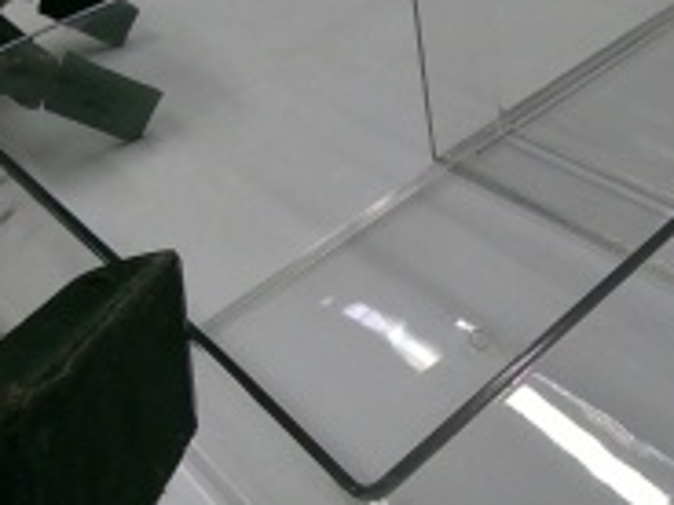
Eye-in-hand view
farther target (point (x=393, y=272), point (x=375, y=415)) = point (x=393, y=272)
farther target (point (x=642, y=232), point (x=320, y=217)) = point (x=320, y=217)
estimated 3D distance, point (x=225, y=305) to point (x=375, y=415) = 6.9 centimeters
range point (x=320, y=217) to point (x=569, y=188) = 8.7 centimeters
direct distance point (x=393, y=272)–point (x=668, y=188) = 9.7 centimeters
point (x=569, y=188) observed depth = 26.7 centimeters
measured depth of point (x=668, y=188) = 25.6 centimeters
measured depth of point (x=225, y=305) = 25.7 centimeters
